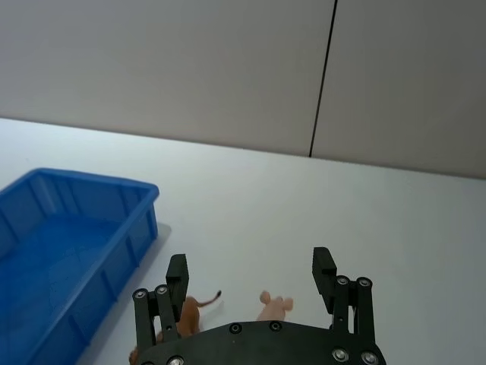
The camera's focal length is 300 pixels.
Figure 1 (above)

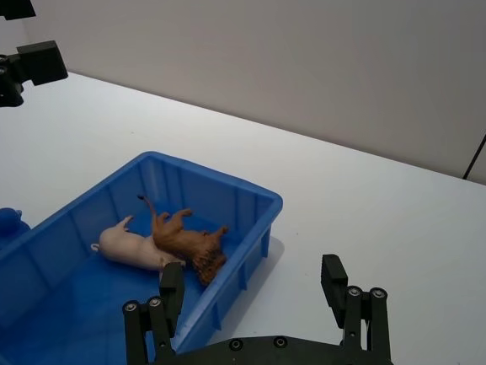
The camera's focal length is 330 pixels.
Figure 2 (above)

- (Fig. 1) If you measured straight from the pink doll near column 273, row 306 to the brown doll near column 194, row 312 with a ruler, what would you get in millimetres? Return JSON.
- {"estimate_mm": 89}
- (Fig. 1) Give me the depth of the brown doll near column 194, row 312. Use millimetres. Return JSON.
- {"estimate_mm": 263}
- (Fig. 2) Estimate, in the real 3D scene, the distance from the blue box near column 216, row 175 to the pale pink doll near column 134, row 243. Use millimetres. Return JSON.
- {"estimate_mm": 109}
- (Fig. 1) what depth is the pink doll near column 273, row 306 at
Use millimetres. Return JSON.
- {"estimate_mm": 308}
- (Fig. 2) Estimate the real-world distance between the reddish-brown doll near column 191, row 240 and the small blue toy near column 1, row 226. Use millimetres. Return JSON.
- {"estimate_mm": 206}
